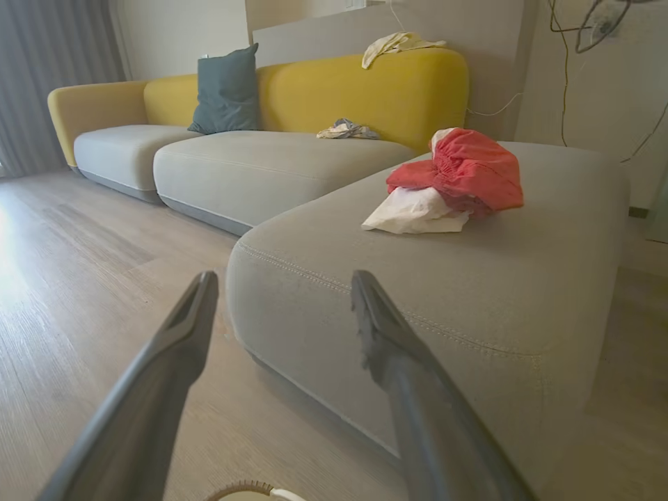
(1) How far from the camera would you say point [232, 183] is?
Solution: It's roughly 1222 mm from the lens.
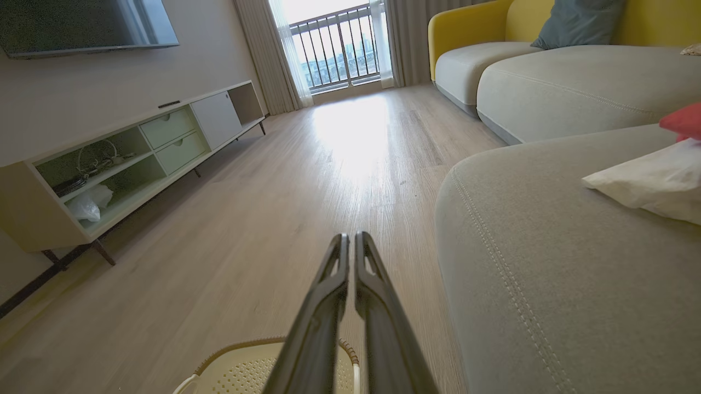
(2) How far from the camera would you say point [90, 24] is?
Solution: It's roughly 1379 mm from the lens.
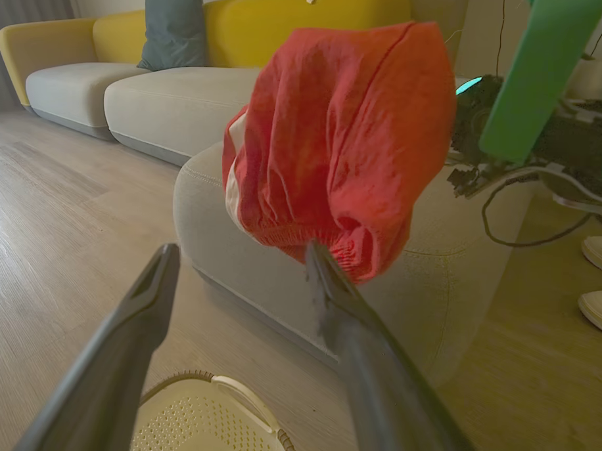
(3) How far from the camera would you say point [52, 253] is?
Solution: It's roughly 881 mm from the lens.
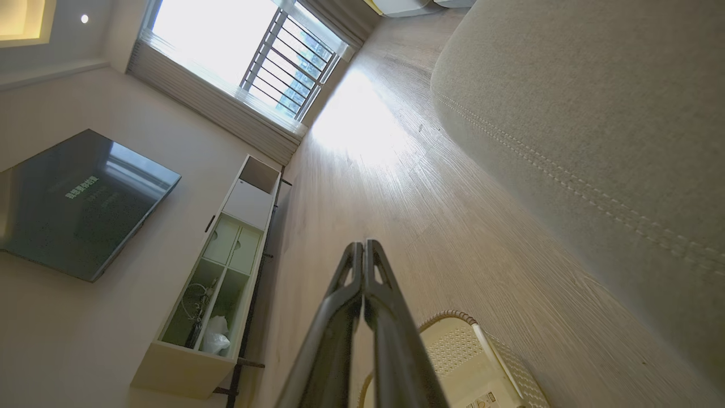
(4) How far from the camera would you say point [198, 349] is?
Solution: It's roughly 1229 mm from the lens.
